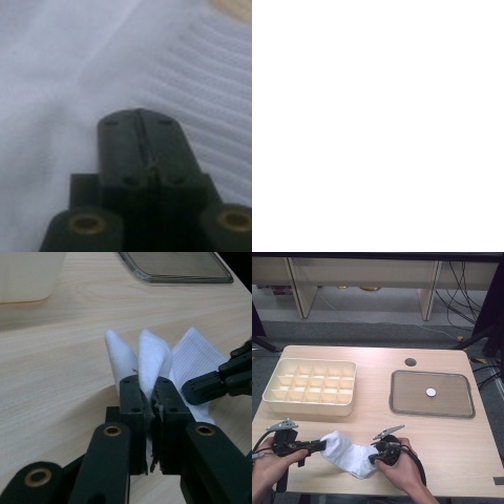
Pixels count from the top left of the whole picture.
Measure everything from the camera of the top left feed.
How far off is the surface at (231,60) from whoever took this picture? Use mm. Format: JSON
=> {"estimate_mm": 119}
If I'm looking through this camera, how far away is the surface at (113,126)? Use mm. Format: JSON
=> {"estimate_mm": 91}
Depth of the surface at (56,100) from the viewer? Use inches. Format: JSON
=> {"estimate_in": 4.9}
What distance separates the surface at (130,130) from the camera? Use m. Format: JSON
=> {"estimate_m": 0.090}
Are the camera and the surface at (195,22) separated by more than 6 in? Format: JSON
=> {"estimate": false}
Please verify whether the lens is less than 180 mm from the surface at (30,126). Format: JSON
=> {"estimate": true}
